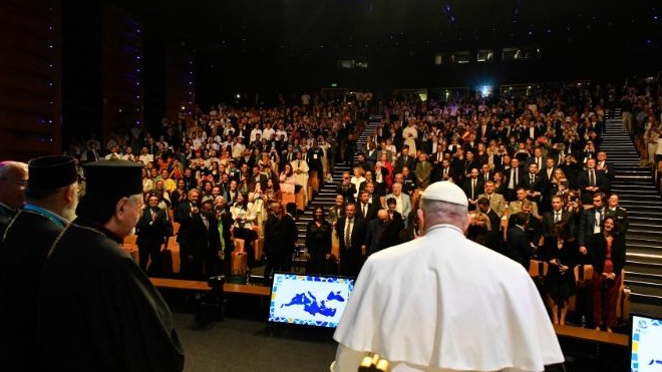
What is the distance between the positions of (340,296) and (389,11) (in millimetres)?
18224

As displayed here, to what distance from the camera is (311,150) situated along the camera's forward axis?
41.1 feet

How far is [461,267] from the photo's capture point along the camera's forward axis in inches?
70.4

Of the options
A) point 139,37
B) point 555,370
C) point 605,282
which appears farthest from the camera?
point 139,37

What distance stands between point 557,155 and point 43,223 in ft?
35.3

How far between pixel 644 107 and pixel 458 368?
15.5 meters

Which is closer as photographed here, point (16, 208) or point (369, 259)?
point (369, 259)

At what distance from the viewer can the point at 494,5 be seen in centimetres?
1953

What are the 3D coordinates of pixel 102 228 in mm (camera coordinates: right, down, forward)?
(-896, 165, 1821)

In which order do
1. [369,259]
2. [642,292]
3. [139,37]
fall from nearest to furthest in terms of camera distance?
[369,259], [642,292], [139,37]

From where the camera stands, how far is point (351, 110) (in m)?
17.4

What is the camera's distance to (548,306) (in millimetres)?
6400

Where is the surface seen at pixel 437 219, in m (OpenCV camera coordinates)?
(0.44, 0.14, 1.95)

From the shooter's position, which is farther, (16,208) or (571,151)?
(571,151)

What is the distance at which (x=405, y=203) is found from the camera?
8807 millimetres

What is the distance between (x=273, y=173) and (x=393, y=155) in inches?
118

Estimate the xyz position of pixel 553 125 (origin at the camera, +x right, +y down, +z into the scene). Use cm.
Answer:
(586, -159, 1264)

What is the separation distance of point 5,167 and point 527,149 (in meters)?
10.3

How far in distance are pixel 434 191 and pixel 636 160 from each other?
13099 millimetres

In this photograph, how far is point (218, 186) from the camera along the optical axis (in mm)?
9835

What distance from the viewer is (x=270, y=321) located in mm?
5910

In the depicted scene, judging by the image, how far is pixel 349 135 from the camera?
46.3ft

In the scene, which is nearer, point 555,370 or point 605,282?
point 555,370
